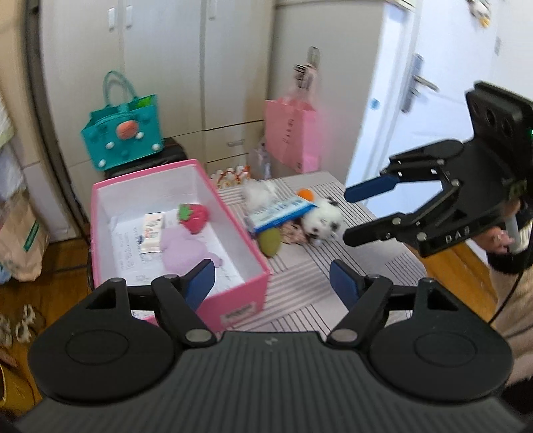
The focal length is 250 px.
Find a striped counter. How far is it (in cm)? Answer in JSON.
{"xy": [310, 276], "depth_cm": 40.7}
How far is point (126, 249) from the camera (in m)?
0.395
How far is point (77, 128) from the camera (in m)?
0.780
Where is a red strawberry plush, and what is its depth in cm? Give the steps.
Location: (195, 216)
Endpoints: (177, 219), (208, 219)
Span in pixels = 208 - 177 = 31 px
Physical span: about 5.9 cm
Depth = focal length * physical span / span in pixels = 250 * 5.9 / 31 = 47.6 cm
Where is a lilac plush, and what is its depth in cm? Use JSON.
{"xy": [182, 246], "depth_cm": 37.9}
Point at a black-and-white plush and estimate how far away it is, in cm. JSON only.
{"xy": [323, 218], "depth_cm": 42.9}
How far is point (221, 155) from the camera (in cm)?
130.6
